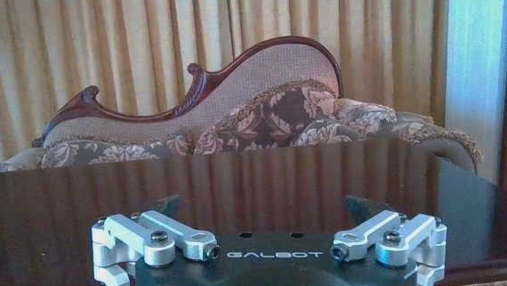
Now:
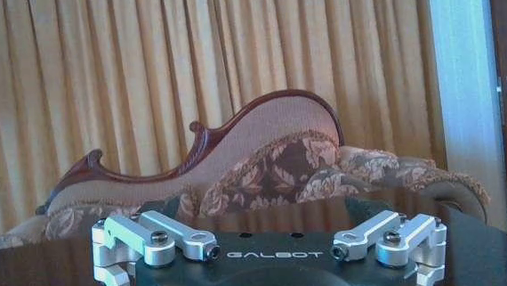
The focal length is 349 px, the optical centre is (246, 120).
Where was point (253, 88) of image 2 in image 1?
[256, 33]
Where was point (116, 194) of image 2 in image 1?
[112, 132]
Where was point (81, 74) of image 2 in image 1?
[78, 7]
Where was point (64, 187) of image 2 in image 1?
[59, 122]
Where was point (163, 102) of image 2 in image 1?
[162, 43]
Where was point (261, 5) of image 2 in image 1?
out of view
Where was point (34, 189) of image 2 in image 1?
[31, 123]
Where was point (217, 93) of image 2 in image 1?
[218, 36]
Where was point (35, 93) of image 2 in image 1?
[30, 25]
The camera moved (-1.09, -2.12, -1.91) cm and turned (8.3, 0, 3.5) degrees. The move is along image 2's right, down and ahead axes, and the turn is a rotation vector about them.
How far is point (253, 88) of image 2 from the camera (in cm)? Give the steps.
Match in image 1: (256, 33)
Lens distortion: small
With the camera's turn undone = (256, 33) rotated by (-8.3, 0, -3.5) degrees = (252, 85)
Parallax in y = 85 - 88 = -3 px, too small to triangulate
Estimated depth: about 254.6 cm
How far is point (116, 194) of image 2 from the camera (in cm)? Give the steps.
Match in image 1: (112, 132)
Lens distortion: small
With the camera's turn undone = (112, 132) rotated by (-8.3, 0, -3.5) degrees = (112, 192)
Parallax in x = 112 - 116 = -4 px, too small to triangulate
Estimated depth: about 182.3 cm
